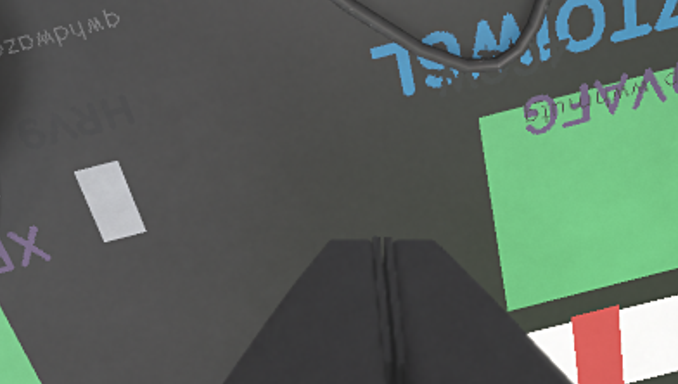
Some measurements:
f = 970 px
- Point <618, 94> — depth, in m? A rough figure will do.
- ~0.36 m
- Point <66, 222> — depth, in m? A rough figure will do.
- ~0.36 m
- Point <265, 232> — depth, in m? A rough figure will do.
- ~0.38 m
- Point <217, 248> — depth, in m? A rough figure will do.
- ~0.38 m
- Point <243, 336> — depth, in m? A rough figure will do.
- ~0.40 m
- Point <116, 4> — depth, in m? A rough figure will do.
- ~0.31 m
